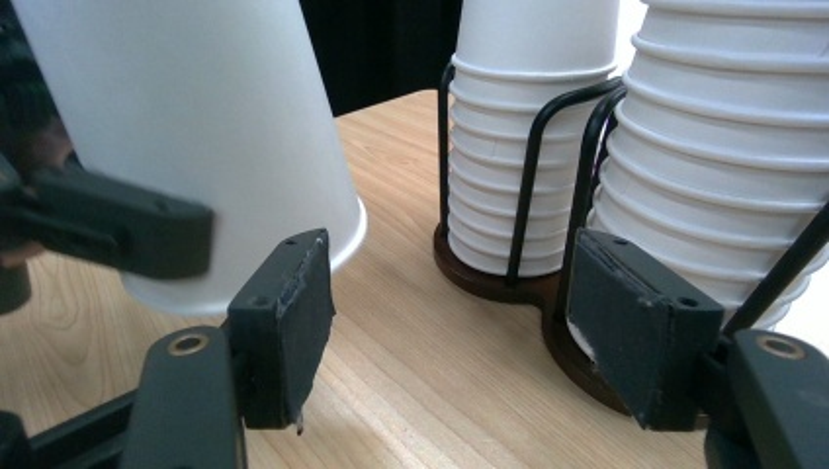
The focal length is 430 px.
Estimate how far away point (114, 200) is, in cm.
10.2
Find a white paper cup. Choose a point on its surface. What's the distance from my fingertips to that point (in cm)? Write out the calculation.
Where the fingertips would meet: pixel (447, 258), depth ≈ 11.2 cm
White paper cup: pixel (523, 36), depth ≈ 19.3 cm
Forward = object depth − fingertip depth = 19.3 − 11.2 = 8.1 cm
Right of the fingertips ≈ 4.1 cm
Down from the fingertips ≈ -9.7 cm
Distance = √(forward² + right² + down²) = √(8.1² + 4.1² + (-9.7)²) = 13.3 cm
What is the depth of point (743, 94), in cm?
12.6
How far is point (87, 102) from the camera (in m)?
0.10
